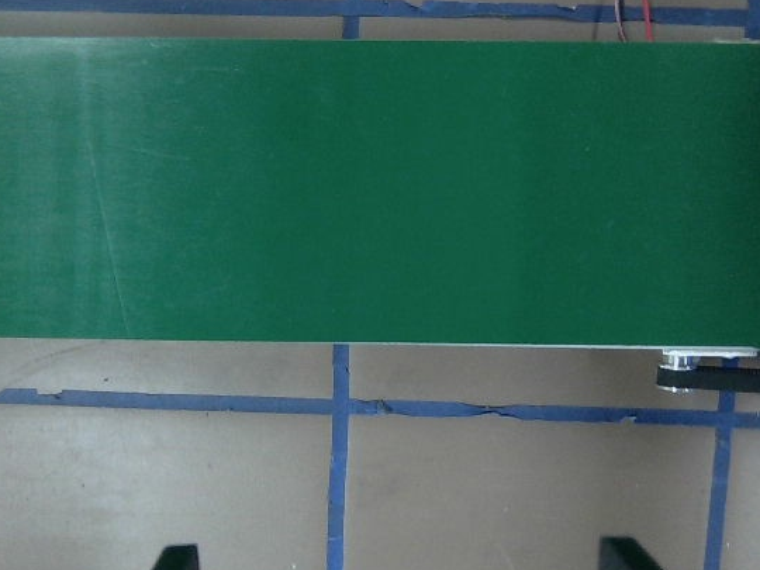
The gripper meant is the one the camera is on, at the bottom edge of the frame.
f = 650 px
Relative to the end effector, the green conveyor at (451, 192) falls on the right.
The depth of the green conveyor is 32.8 centimetres.
